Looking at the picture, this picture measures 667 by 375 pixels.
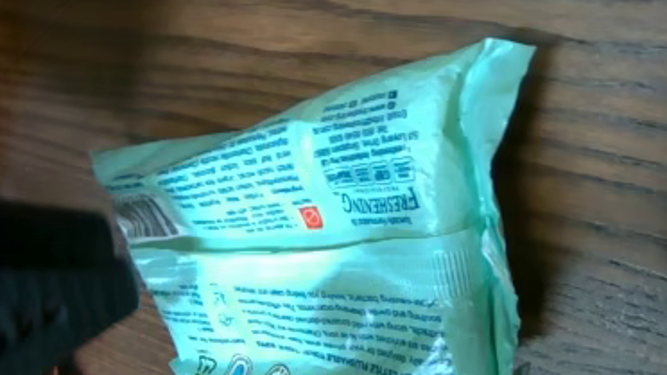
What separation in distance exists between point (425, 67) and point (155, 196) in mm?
82

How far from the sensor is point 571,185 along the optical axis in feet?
0.36

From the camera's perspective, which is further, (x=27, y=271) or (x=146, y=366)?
(x=146, y=366)

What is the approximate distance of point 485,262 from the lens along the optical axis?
10.2 centimetres

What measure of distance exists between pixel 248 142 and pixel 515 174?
2.20 inches

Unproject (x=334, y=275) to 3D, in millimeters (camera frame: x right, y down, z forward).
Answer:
(1, 18, 123)

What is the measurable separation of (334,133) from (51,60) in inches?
4.88

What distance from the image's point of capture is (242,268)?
0.465ft

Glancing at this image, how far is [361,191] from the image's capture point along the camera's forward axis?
0.363ft

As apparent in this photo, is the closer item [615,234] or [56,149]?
[615,234]

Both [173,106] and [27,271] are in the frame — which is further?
[173,106]

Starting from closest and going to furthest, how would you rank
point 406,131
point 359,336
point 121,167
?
point 406,131 → point 359,336 → point 121,167

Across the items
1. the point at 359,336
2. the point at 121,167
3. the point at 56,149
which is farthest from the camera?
the point at 56,149

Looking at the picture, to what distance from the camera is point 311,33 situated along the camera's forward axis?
13.5 cm

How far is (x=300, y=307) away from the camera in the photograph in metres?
0.13

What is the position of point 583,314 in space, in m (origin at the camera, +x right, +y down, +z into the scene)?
(0.054, 0.027, 0.118)

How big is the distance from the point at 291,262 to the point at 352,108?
41mm

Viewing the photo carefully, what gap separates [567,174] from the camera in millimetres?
111

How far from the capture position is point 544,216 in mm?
116

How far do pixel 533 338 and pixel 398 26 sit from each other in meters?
0.07

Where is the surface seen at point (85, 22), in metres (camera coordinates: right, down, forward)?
(-0.069, -0.047, 0.178)

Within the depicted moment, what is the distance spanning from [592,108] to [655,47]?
1.5cm

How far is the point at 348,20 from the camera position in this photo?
0.13m
